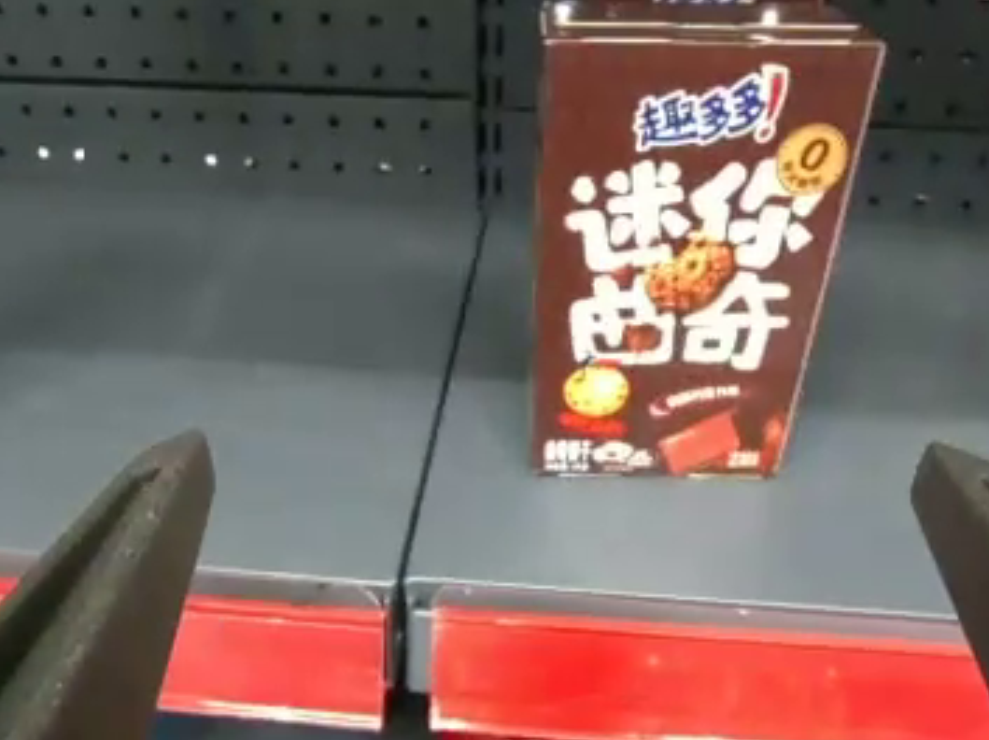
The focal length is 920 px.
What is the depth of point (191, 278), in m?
0.434
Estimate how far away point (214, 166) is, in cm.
49.3
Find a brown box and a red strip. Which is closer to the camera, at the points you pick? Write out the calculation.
Brown box: at (707, 105), depth ~ 24.0 cm
Red strip: at (275, 660), depth ~ 29.2 cm
Depths: 24.0 < 29.2
Answer: brown box
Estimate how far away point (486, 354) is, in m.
0.386
